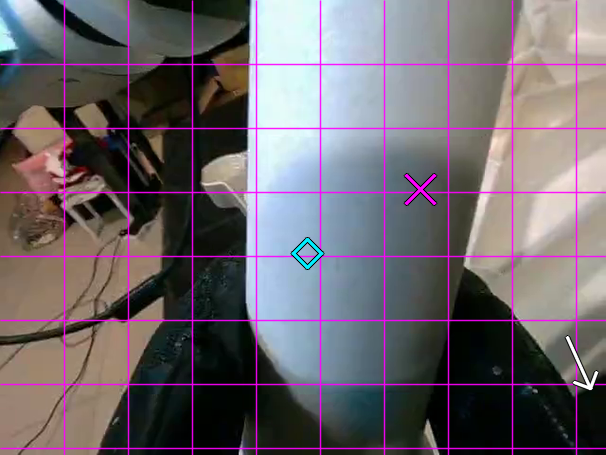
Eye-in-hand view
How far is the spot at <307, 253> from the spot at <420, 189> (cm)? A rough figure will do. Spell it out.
Two centimetres.
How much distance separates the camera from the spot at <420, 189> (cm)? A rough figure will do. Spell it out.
Six centimetres.
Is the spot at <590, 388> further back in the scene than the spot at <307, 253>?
Yes.
